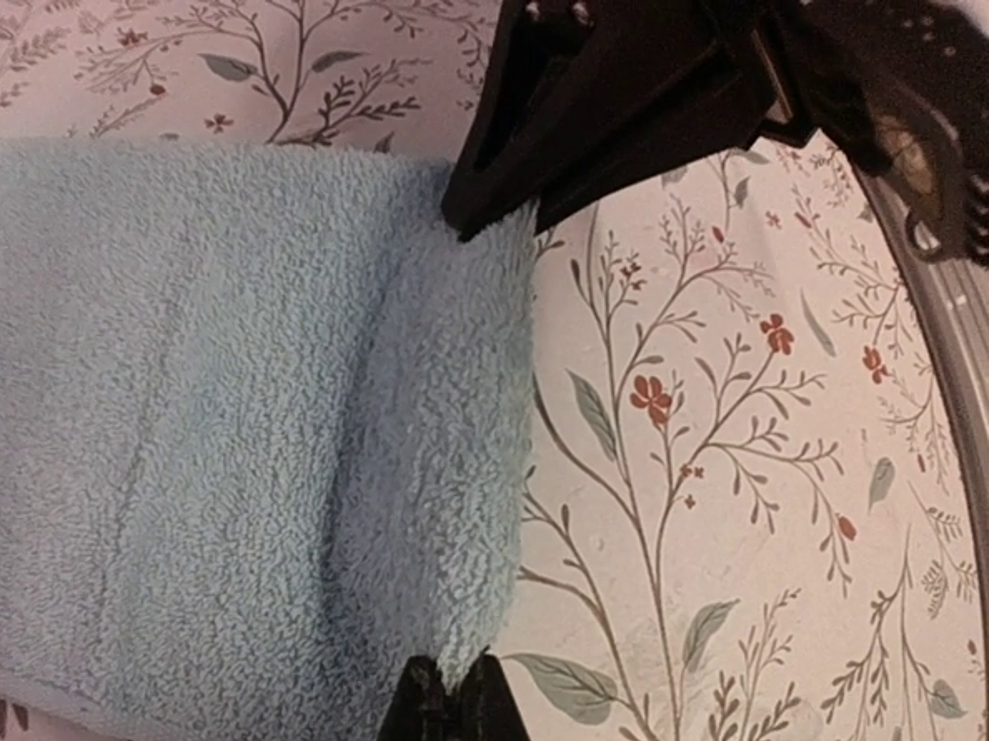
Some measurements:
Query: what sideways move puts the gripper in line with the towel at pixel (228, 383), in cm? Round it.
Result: left 5 centimetres
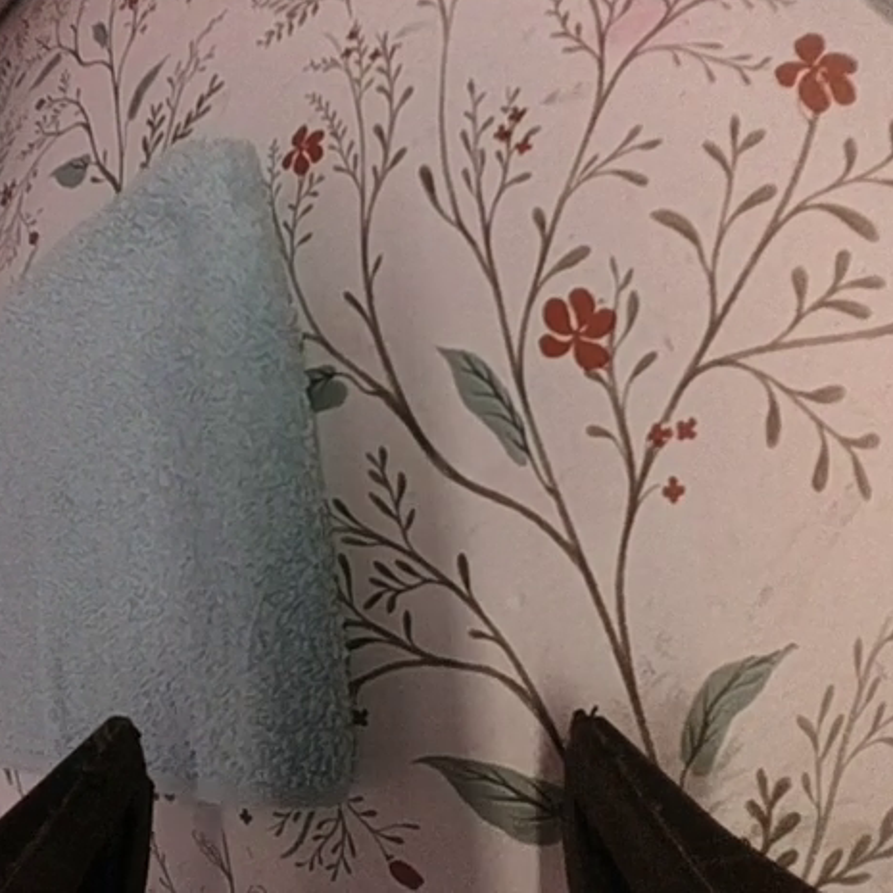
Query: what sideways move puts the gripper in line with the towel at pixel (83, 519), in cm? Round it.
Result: left 7 centimetres
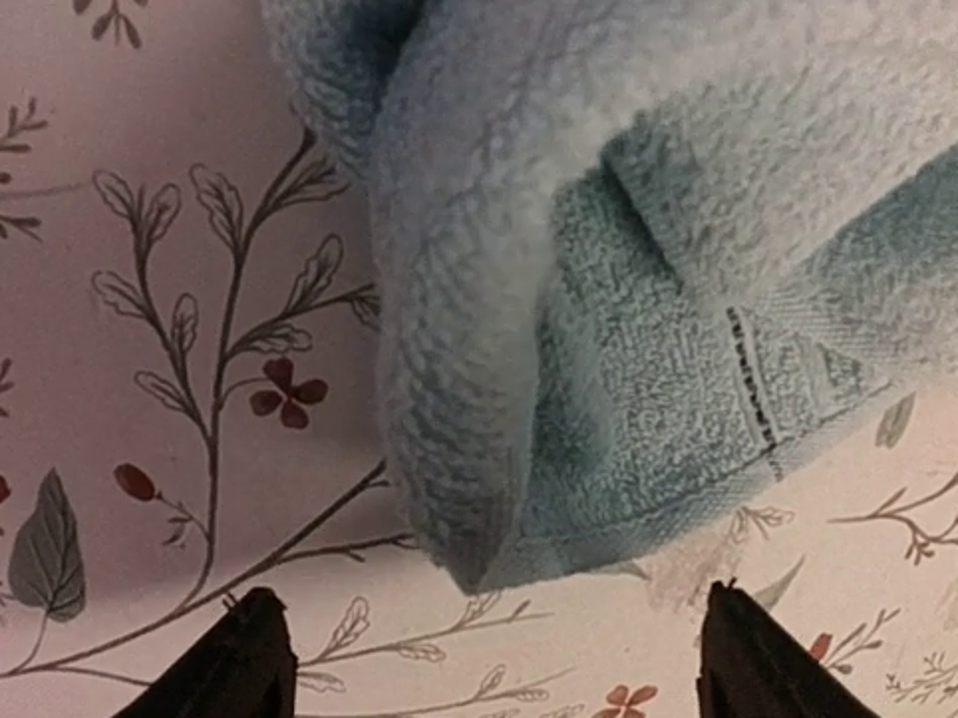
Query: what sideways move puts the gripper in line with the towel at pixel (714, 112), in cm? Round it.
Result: right 3 centimetres
